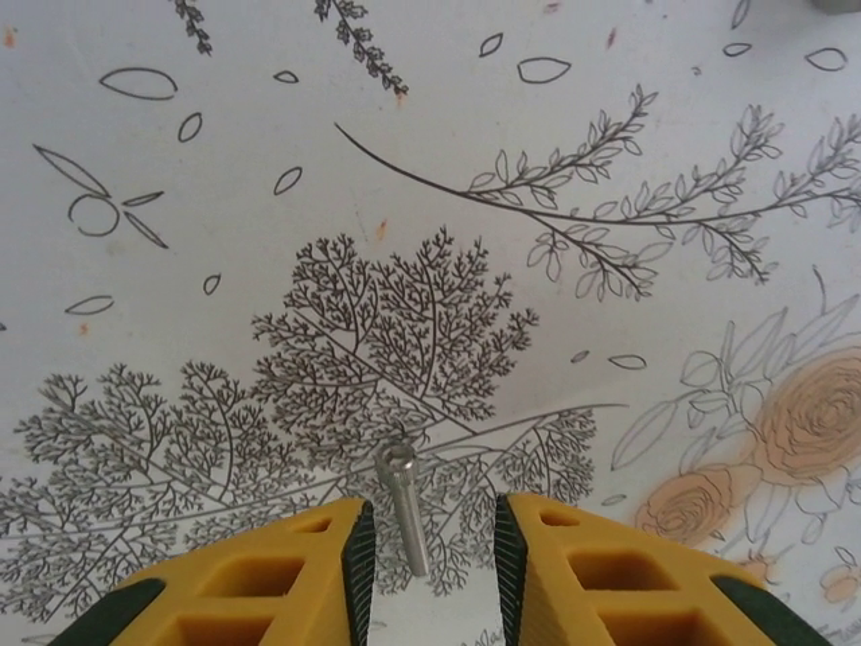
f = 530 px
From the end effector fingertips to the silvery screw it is 2.2 cm.
